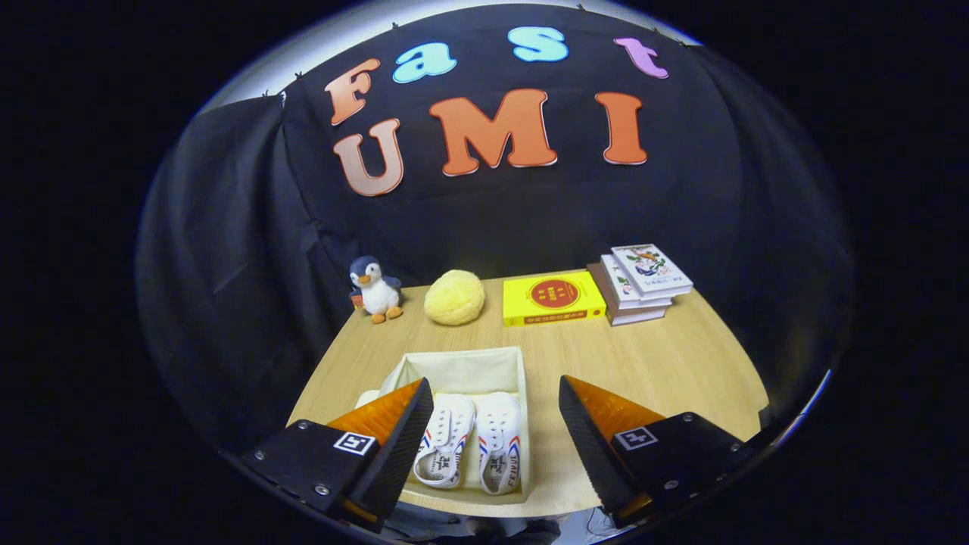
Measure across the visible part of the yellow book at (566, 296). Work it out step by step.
Real size ~ 27.2 cm
Edges: (504, 304), (600, 293)
Size in pixels = sqrt((600 - 504)**2 + (304 - 293)**2) = 97 px
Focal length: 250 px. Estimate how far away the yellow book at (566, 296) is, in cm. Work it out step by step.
Distance from the camera = focal length * real size / size in pixels = 250 * 27.2 / 97 = 70.1 cm
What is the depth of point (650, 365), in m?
0.435
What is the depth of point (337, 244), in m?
0.975
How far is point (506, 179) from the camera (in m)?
0.751
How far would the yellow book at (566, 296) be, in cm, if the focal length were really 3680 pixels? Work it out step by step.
Distance from the camera = focal length * real size / size in pixels = 3680 * 27.2 / 97 = 1031.9 cm
